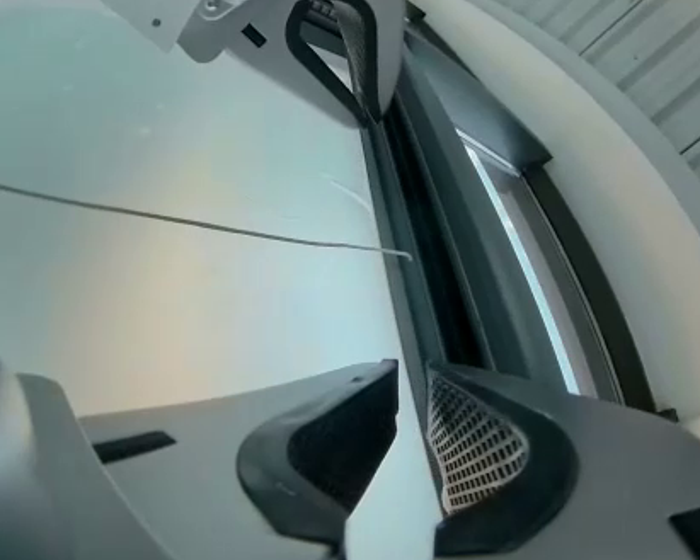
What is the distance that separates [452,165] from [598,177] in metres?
0.78

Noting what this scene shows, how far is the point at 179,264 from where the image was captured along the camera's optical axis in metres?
0.16

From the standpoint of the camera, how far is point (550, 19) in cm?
69.6

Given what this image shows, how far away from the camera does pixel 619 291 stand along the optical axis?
468mm

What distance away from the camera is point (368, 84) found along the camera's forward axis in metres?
0.13

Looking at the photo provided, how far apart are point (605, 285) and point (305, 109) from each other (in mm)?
823

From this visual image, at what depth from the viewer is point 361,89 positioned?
13.8 cm

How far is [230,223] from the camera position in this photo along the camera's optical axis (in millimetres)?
183

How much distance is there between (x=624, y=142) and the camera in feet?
1.34

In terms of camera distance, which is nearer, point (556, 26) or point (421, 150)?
point (421, 150)

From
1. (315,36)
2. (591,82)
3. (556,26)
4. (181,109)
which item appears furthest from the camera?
(556,26)

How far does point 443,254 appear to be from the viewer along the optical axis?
13.7cm

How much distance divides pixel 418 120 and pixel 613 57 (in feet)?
4.67

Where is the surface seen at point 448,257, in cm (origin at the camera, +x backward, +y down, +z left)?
(-13.4, -1.1, -5.4)

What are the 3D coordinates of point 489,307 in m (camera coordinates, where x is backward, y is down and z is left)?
(-0.114, 0.015, -0.068)

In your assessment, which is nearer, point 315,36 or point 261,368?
point 261,368

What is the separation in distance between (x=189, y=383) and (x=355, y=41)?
0.22 metres

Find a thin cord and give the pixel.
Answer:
(195, 223)
